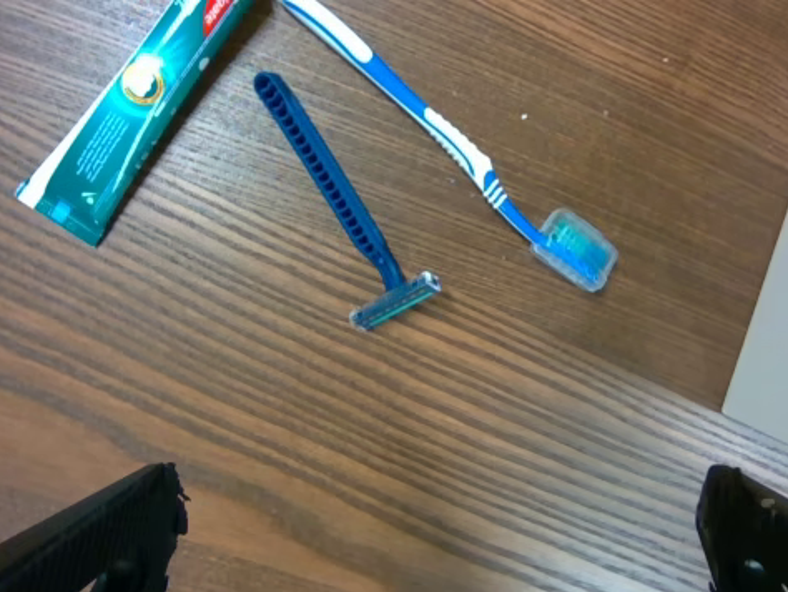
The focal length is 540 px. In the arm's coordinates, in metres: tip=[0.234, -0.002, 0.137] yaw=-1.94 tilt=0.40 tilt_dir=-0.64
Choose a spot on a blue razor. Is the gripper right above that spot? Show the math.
Blue razor: pixel (406, 291)
Going straight down, the gripper lands at: (403, 350)
Offset right in the picture ≈ 0.001 m
Offset up in the picture ≈ 0.028 m
Picture right, in the arm's axes = (cos(yaw), sin(yaw)) = (cos(-1.94), sin(-1.94)) = (-0.361, -0.933)
Picture up, in the arm's axes = (-sin(yaw), cos(yaw)) = (0.933, -0.361)
Move = offset right · picture right + offset up · picture up = 0.001 · (-0.361, -0.933) + 0.028 · (0.933, -0.361) = (0.026, -0.011) m
Goal = tip + move = (0.234, -0.002) + (0.026, -0.011) = (0.260, -0.013) m
Length of the move = √(0.026² + (-0.011)²) = 0.028 m
Lined up (within 0.02 m)? 0.028 ≥ 0.02, so no
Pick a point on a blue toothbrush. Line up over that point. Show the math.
Blue toothbrush: pixel (572, 248)
Going straight down, the gripper lands at: (403, 350)
Offset right in the picture ≈ 0.074 m
Offset up in the picture ≈ 0.047 m
Picture right, in the arm's axes = (cos(yaw), sin(yaw)) = (cos(-1.94), sin(-1.94)) = (-0.361, -0.933)
Picture up, in the arm's axes = (-sin(yaw), cos(yaw)) = (0.933, -0.361)
Move = offset right · picture right + offset up · picture up = 0.074 · (-0.361, -0.933) + 0.047 · (0.933, -0.361) = (0.017, -0.086) m
Goal = tip + move = (0.234, -0.002) + (0.017, -0.086) = (0.251, -0.088) m
Length of the move = √(0.017² + (-0.086)²) = 0.088 m
Lined up before moving (within 0.02 m)? 0.088 ≥ 0.02, so no
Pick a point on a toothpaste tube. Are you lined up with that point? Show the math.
Toothpaste tube: pixel (73, 190)
Going straight down, the gripper lands at: (403, 350)
Offset right in the picture ≈ -0.132 m
Offset up in the picture ≈ 0.068 m
Picture right, in the arm's axes = (cos(yaw), sin(yaw)) = (cos(-1.94), sin(-1.94)) = (-0.361, -0.933)
Picture up, in the arm's axes = (-sin(yaw), cos(yaw)) = (0.933, -0.361)
Move = offset right · picture right + offset up · picture up = -0.132 · (-0.361, -0.933) + 0.068 · (0.933, -0.361) = (0.111, 0.099) m
Goal = tip + move = (0.234, -0.002) + (0.111, 0.099) = (0.345, 0.097) m
Length of the move = √(0.111² + 0.099²) = 0.149 m
Lined up (within 0.02 m)? 0.149 ≥ 0.02, so no
